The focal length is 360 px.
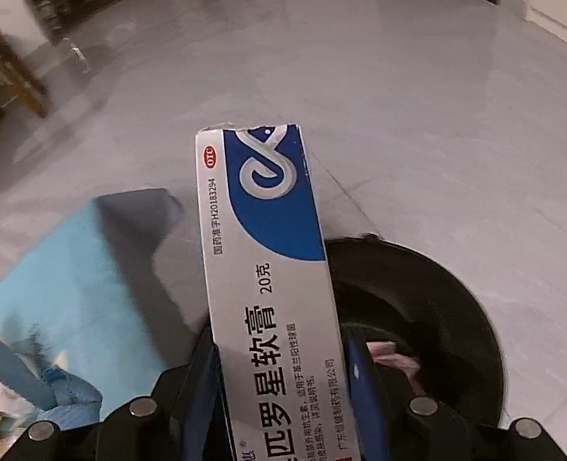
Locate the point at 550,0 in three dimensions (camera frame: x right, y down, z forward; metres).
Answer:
(1.022, -0.913, 0.892)

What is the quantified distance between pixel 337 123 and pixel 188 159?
0.39 metres

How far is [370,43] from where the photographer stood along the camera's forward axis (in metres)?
1.08

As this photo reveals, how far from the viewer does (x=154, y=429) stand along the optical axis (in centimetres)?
6.8

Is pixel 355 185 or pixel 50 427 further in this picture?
pixel 355 185

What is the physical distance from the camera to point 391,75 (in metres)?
0.95

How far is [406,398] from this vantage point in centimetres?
7.9

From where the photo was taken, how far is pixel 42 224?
94.0 centimetres

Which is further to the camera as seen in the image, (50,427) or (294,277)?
(294,277)

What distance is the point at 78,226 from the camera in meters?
0.40

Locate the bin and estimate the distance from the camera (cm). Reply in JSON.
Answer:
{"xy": [472, 330], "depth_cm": 22.5}

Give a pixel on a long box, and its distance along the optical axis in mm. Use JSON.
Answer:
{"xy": [270, 288], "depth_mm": 109}

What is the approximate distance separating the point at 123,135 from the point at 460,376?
1.15m

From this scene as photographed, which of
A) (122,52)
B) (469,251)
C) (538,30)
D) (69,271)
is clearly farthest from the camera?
(122,52)

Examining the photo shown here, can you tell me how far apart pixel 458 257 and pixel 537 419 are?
1.080 feet

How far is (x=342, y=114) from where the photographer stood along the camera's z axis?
2.903ft

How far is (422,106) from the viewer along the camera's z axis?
852mm

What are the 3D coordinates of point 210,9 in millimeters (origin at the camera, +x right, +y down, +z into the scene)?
(-378, -1149, 1597)

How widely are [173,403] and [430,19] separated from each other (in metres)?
1.48
